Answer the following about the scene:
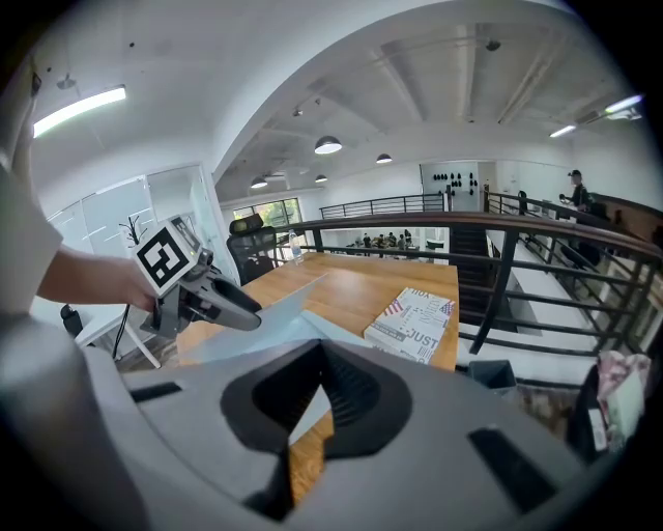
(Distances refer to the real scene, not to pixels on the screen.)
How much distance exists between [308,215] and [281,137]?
3.983 m

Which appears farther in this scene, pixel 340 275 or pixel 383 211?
pixel 383 211

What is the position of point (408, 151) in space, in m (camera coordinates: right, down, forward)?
(3.133, -4.193, 4.652)

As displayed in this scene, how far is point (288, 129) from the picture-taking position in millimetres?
3506

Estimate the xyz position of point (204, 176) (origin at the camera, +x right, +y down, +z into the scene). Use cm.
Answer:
(-200.5, -147.1, 202.8)

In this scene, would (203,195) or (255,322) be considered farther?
(203,195)

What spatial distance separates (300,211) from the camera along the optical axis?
7281 millimetres

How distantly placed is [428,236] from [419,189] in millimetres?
1954

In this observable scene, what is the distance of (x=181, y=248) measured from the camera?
5.48 inches

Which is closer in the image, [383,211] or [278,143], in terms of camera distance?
[278,143]

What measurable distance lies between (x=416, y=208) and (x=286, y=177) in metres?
5.260

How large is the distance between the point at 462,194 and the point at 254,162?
8.255m

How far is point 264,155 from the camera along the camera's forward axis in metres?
4.509

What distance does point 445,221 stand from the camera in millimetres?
651

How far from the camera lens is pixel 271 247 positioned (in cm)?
153.0

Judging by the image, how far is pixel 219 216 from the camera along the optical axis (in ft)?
7.732

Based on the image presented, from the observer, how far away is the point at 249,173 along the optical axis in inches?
191.31

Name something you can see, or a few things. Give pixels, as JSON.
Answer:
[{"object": "strip light", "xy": [79, 110]}]
